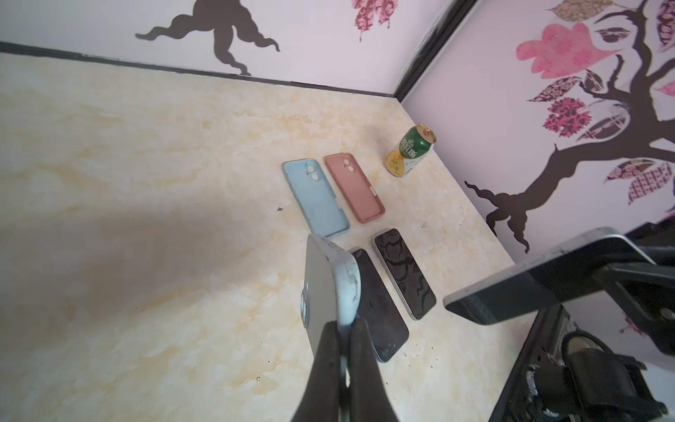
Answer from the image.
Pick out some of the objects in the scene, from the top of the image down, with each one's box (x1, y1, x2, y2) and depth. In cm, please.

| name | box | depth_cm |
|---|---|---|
| green beverage can | [385, 124, 436, 177] | 49.9 |
| pink phone case | [324, 153, 385, 223] | 47.9 |
| light blue phone case | [283, 159, 350, 238] | 42.7 |
| black smartphone | [373, 229, 436, 320] | 41.1 |
| black smartphone | [352, 249, 409, 363] | 35.3 |

